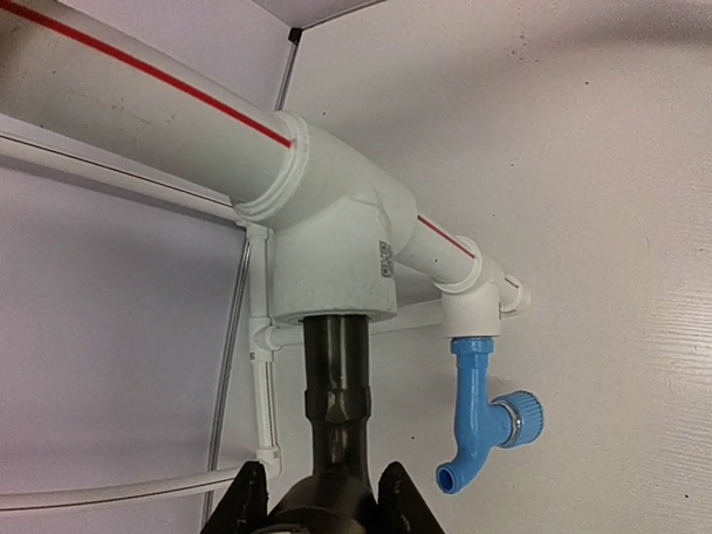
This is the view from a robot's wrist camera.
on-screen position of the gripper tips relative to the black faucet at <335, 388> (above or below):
below
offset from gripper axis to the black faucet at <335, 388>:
right 0.002 m, up 0.013 m
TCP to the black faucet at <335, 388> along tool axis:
0.021 m
